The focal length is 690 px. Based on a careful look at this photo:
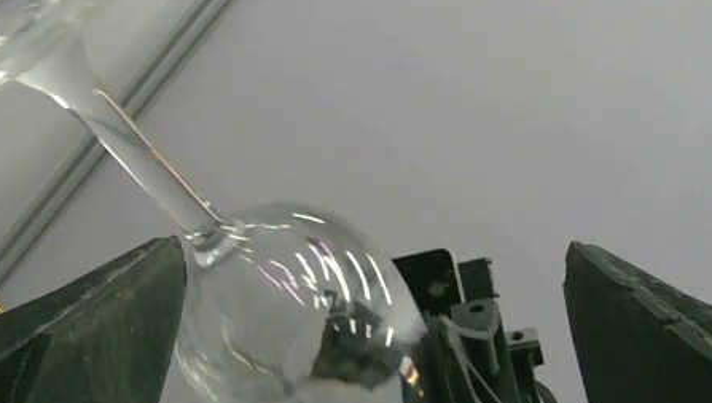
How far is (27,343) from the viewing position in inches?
3.65

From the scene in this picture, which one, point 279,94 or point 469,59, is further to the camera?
point 279,94

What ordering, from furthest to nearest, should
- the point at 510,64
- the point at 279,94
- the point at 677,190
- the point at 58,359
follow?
1. the point at 279,94
2. the point at 510,64
3. the point at 677,190
4. the point at 58,359

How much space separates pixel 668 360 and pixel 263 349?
0.337ft

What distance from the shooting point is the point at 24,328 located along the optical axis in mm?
98

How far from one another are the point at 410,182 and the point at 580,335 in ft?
2.108

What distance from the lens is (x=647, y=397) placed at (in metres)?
0.105

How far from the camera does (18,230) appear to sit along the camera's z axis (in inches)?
36.17

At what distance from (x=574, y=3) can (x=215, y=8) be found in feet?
1.427

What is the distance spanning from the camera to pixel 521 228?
2.414 ft

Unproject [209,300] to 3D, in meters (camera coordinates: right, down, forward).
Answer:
(-0.036, 0.024, 0.172)

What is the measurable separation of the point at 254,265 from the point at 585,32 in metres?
0.656

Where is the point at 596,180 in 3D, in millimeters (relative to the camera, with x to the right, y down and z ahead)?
(255, -22, 716)

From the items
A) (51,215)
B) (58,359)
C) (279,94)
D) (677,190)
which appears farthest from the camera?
(51,215)

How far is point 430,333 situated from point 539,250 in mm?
535

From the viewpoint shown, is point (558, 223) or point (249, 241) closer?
point (249, 241)

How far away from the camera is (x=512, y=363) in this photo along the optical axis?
0.314 meters

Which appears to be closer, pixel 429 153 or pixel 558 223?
pixel 558 223

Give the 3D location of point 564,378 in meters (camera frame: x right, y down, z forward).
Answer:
(0.215, 0.182, 0.706)

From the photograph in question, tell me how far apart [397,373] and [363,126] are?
0.622 m

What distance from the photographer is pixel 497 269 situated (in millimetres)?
738

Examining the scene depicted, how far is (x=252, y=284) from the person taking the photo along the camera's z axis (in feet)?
0.571

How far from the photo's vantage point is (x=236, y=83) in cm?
86.8
